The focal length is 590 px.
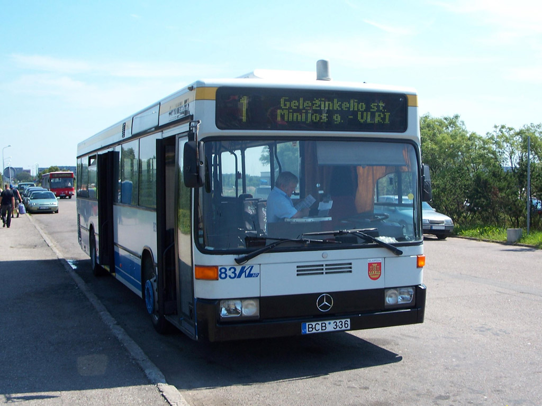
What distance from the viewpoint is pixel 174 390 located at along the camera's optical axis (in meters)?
5.08

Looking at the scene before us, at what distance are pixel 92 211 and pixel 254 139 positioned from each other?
713cm

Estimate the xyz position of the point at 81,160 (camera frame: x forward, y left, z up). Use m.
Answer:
(13.73, 4.39, 0.99)

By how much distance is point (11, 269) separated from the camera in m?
13.1

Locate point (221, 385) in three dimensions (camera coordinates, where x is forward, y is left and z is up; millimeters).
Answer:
(5461, 457, -1689)

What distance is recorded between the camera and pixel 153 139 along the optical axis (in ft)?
24.6

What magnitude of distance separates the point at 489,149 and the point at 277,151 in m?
45.0

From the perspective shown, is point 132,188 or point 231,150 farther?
point 132,188

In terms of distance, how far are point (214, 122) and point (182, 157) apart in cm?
63

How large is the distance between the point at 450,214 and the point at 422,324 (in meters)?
17.6

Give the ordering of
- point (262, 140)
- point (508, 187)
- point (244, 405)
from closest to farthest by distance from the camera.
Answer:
point (244, 405) → point (262, 140) → point (508, 187)

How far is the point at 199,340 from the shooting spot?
5.66 metres

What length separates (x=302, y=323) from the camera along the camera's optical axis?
224 inches

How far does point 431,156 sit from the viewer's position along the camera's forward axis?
55.0 meters

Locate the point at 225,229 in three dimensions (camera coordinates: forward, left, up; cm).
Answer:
(560, 43, -25)

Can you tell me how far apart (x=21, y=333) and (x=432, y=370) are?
16.3ft

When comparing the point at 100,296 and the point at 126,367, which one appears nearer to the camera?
the point at 126,367

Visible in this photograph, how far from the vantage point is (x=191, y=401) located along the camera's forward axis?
504 cm

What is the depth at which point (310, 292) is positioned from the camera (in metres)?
5.75

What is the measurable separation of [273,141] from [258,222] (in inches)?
32.2

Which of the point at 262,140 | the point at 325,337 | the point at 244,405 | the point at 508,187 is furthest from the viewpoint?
the point at 508,187

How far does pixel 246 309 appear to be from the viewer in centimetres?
560

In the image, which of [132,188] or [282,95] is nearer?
[282,95]
